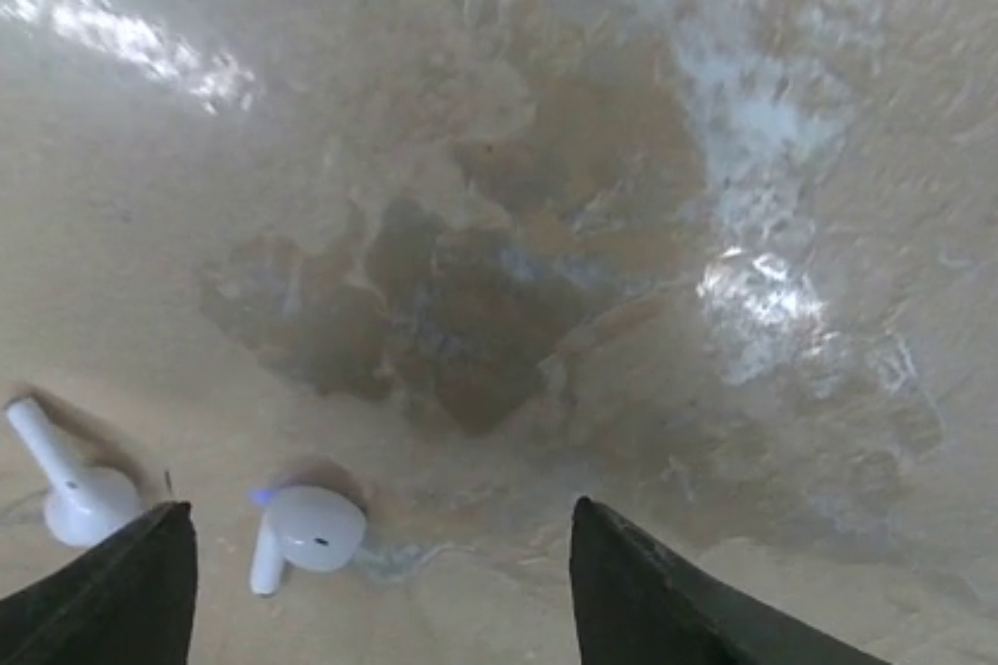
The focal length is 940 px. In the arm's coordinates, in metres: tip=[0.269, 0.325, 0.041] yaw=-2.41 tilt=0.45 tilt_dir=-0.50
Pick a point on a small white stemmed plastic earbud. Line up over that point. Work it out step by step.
Small white stemmed plastic earbud: at (94, 501)
Where the gripper would land: (403, 452)
Gap right in the image ≈ -0.057 m
Gap up in the image ≈ -0.009 m
Image right, in the arm's axes = (cos(yaw), sin(yaw)) = (cos(-2.41), sin(-2.41)) = (-0.744, -0.668)
Image up, in the arm's axes = (-sin(yaw), cos(yaw)) = (0.668, -0.744)
Move = gap right × image right + gap up × image up = -0.057 × (-0.744, -0.668) + (-0.009) × (0.668, -0.744) = (0.036, 0.045) m
Goal = tip + move = (0.269, 0.325) + (0.036, 0.045) = (0.305, 0.370) m
Distance to move = √(0.036² + 0.045²) = 0.058 m
Already lined up (within 0.02 m)? 0.058 ≥ 0.02, so no
